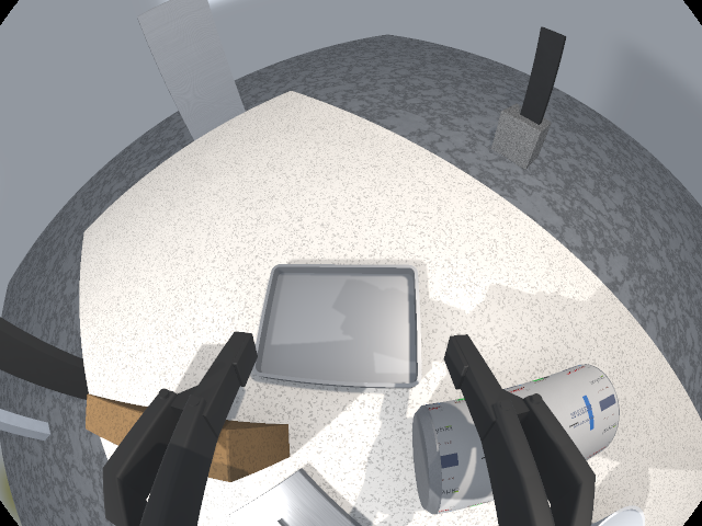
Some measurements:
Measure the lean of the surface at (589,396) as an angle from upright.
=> 66 degrees
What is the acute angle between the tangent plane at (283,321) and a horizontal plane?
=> 0 degrees
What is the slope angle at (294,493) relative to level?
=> 0 degrees
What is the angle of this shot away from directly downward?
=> 32 degrees
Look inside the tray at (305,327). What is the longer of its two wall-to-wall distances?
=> 4 in
